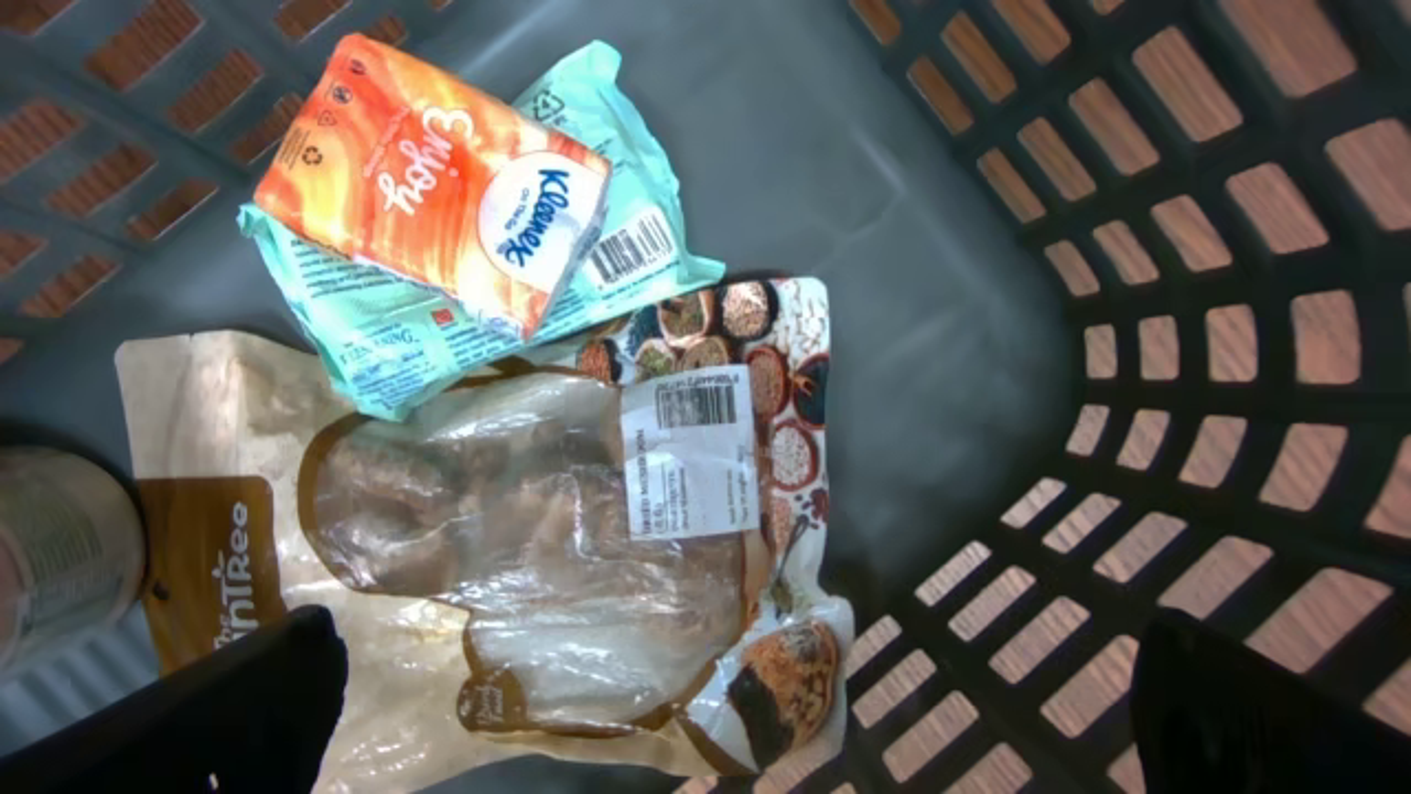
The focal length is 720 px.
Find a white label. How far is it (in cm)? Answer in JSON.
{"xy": [688, 417], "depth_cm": 21.8}
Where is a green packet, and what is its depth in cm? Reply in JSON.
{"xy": [393, 334], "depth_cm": 20.9}
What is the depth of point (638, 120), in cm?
22.4
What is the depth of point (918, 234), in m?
0.242
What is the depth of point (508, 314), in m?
0.196
